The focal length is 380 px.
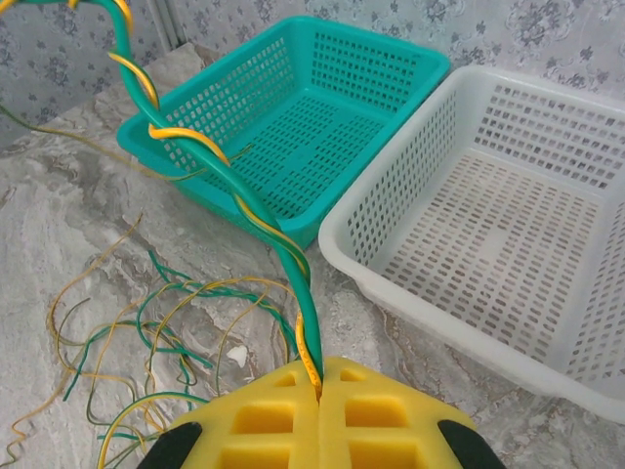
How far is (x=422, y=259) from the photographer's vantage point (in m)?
0.42

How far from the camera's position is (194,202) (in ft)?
1.61

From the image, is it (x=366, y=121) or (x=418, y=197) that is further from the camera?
(x=366, y=121)

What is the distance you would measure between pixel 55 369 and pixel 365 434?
41.5cm

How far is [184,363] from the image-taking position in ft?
1.19

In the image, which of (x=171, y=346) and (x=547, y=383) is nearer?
(x=547, y=383)

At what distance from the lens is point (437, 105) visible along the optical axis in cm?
43.0

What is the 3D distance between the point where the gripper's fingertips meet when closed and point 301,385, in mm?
17

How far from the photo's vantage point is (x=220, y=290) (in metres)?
0.41

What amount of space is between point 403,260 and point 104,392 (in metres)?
0.32

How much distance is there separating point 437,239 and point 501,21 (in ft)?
0.85

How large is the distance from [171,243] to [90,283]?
97 millimetres

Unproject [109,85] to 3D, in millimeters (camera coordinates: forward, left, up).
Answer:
(742, 401, 294)

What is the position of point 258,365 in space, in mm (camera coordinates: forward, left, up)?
(362, 53, -125)

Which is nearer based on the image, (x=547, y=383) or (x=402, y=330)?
(x=547, y=383)

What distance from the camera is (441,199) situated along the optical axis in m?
0.47

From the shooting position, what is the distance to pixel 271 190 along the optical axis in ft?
1.62

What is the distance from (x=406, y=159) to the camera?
1.336 ft

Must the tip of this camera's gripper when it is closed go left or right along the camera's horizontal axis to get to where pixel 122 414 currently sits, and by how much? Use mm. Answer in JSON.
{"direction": "left", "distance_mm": 173}

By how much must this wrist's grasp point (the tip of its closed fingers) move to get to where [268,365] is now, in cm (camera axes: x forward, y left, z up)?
(26.9, 4.5, -8.9)

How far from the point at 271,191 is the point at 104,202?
0.22 metres

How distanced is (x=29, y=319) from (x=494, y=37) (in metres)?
0.61

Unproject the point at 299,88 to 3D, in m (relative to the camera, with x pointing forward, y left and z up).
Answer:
(0.622, 0.024, 0.239)

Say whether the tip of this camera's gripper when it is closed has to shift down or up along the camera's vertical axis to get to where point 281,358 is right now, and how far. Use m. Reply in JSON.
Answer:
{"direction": "down", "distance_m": 0.083}

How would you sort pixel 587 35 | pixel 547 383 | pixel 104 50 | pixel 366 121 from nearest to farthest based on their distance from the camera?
pixel 547 383
pixel 587 35
pixel 366 121
pixel 104 50

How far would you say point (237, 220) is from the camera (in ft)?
1.38

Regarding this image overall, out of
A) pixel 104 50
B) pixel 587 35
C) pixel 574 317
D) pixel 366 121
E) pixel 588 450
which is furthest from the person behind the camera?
pixel 104 50
